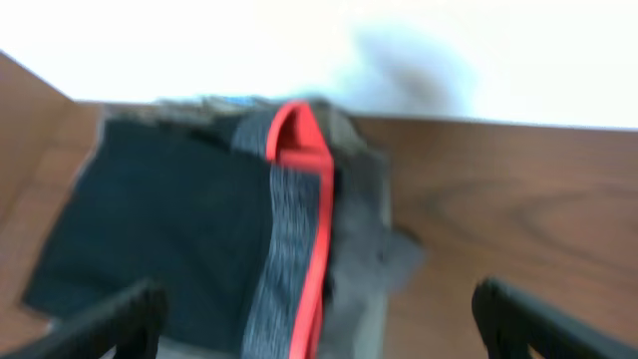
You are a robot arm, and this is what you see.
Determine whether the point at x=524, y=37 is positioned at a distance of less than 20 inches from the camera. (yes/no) Yes.
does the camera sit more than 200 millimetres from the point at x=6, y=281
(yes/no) Yes.
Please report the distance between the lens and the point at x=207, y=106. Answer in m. 0.395 metres.
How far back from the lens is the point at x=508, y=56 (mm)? 256 millimetres.
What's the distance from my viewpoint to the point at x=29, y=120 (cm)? 43.6 centimetres.
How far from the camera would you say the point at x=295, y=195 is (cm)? 23.8 centimetres.
